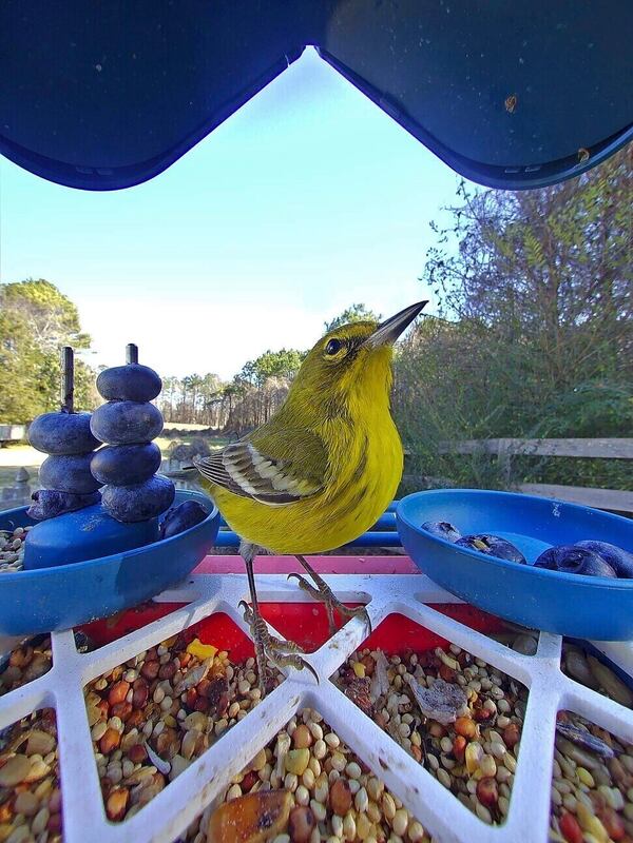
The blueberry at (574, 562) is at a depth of 0.09 metres.
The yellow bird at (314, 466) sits 0.10 metres from the camera.
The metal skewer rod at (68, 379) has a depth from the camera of 0.11 metres.
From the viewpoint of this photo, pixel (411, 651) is 0.10 metres away.
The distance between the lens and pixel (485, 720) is 0.08 metres.
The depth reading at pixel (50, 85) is 0.10 metres.
